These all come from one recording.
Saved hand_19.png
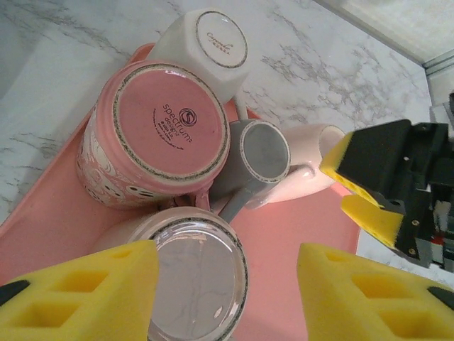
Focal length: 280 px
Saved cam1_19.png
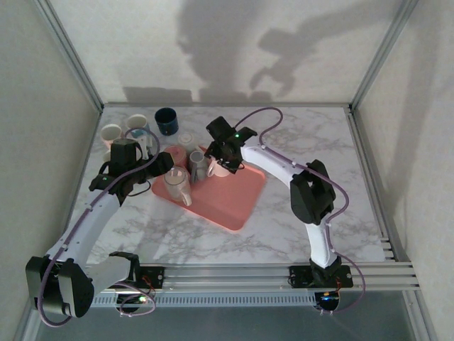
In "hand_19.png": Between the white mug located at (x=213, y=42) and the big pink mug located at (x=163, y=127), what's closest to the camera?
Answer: The big pink mug.
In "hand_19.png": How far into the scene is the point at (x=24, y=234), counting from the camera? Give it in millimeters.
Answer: 208 mm.
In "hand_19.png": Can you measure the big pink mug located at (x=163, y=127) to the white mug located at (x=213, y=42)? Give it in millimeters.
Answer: 82 mm.
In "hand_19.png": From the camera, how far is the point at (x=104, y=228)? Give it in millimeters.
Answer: 240 mm.
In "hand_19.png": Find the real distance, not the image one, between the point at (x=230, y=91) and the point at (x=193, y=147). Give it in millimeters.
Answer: 74 mm.
